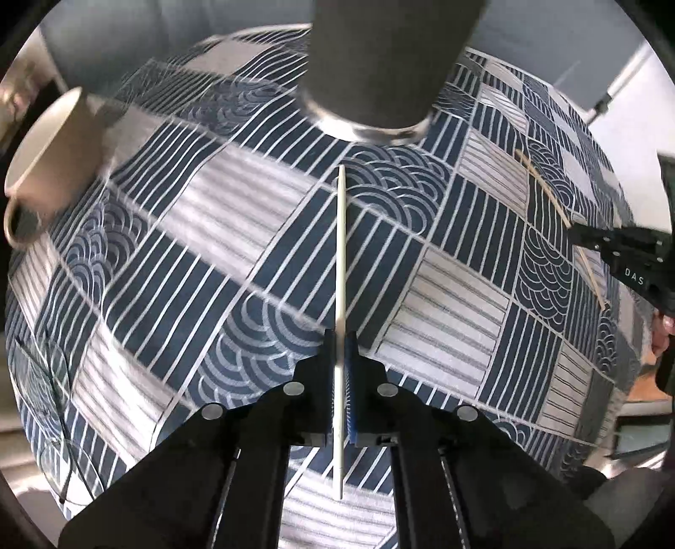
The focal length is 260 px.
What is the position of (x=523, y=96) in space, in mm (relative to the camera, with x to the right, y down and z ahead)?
(307, -297, 261)

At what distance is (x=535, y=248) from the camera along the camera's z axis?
16.8cm

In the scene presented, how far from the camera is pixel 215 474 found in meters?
0.043

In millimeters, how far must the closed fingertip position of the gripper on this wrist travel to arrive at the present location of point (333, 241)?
56

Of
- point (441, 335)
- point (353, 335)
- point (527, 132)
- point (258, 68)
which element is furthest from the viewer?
point (527, 132)

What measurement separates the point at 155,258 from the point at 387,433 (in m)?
0.147

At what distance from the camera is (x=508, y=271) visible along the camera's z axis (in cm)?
15.7

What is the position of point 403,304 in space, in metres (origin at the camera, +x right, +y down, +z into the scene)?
(0.036, 0.015, 0.139)

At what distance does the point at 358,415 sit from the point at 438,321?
0.088 m

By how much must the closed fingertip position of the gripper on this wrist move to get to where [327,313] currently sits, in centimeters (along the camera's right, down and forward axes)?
(-0.5, -1.5, 0.1)

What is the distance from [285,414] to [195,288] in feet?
0.300

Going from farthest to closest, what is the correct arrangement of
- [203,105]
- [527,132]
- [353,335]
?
1. [527,132]
2. [203,105]
3. [353,335]

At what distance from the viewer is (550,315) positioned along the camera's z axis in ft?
0.505

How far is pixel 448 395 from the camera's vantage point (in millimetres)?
128

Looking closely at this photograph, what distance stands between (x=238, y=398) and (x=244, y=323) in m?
0.039

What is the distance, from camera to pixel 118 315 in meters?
0.111

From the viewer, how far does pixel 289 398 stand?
72 mm

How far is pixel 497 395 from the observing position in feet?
0.431

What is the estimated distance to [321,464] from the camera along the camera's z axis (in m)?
0.108

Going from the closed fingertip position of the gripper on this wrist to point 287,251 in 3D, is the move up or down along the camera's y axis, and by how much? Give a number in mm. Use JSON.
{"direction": "up", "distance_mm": 48}

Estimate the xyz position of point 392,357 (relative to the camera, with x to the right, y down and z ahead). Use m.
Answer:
(0.029, 0.043, 0.130)

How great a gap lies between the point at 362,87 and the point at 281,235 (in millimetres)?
111

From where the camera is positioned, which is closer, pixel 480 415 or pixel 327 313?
pixel 480 415

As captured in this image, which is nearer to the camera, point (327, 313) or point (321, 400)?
point (321, 400)

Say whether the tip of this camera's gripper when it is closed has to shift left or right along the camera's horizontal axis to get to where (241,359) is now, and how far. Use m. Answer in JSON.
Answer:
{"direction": "left", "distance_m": 0.048}

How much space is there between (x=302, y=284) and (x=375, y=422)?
8.3cm
